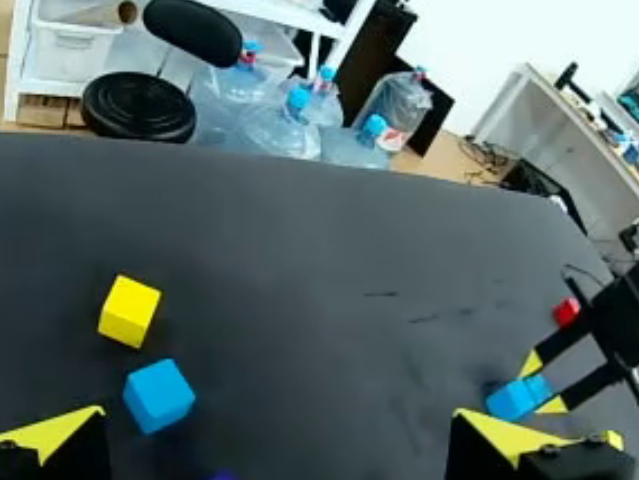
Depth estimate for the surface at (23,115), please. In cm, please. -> Somewhere near 132.9 centimetres.
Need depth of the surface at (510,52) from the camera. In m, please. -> I'd say 2.436 metres.
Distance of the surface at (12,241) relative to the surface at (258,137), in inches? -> It's about 40.0 inches.
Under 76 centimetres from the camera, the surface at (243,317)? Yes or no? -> yes
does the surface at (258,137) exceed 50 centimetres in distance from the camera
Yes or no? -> yes
